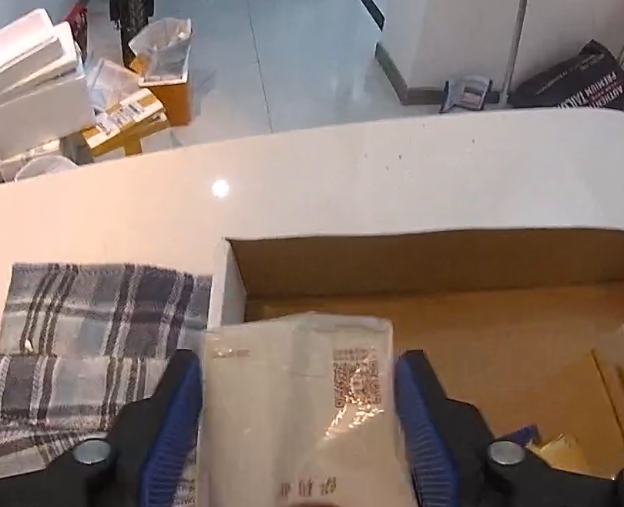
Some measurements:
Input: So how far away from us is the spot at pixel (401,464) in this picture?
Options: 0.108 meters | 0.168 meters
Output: 0.108 meters
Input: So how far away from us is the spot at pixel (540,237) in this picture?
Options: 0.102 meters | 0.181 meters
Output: 0.181 meters
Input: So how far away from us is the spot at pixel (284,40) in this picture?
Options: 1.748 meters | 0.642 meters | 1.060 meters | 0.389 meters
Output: 1.748 meters
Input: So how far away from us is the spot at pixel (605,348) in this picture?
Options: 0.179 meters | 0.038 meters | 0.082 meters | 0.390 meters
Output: 0.179 meters
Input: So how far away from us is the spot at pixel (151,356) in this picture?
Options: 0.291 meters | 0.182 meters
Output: 0.182 meters
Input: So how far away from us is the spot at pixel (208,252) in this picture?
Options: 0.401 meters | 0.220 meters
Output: 0.220 meters
